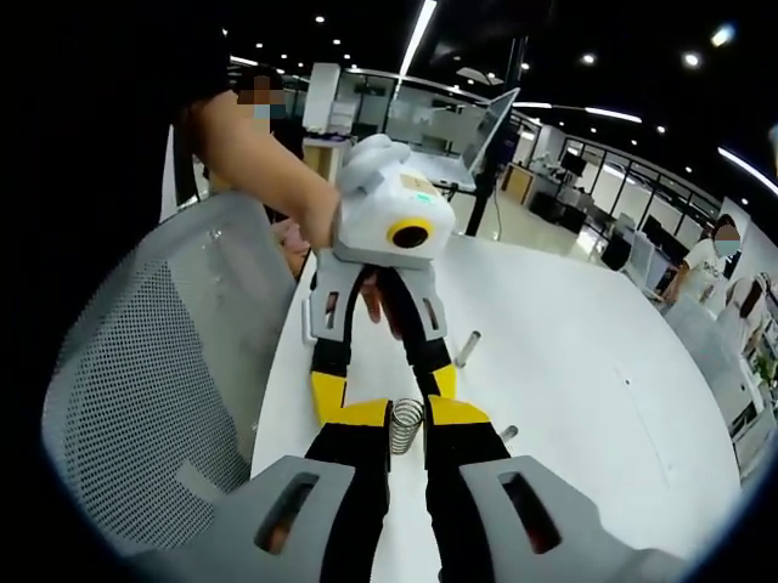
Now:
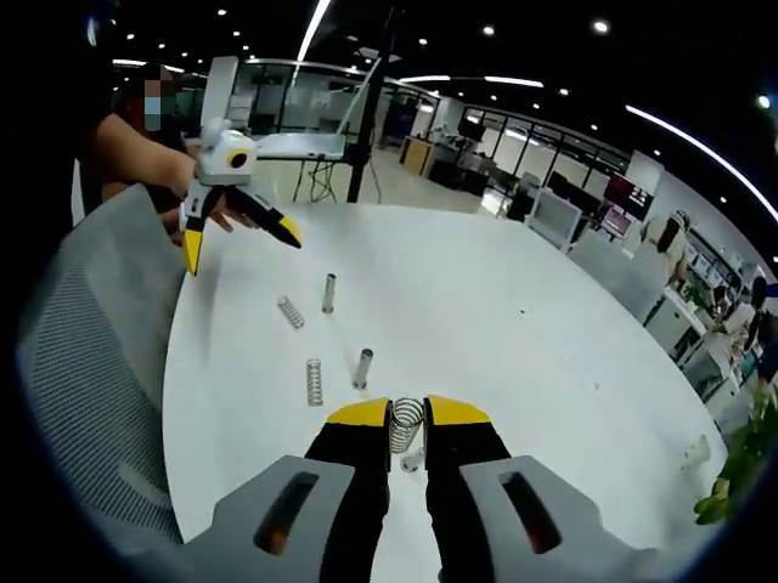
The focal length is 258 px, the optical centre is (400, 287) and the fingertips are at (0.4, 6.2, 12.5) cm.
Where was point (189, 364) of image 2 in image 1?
[286, 391]
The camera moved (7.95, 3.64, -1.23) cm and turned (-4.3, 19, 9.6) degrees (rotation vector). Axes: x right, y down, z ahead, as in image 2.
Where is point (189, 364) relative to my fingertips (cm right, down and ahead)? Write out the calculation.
Match in image 1: (286, 391)
Lens distortion: too large to triangulate
Estimated depth ~ 20.8 cm
Right of the camera ~ -23.9 cm
Down from the camera ~ 8.9 cm
Offset = (right, down, depth) - fingertips = (-23.9, 8.9, 20.8) - (0.4, 6.2, 12.5) = (-24.3, 2.7, 8.3) cm
Between the fingers? no
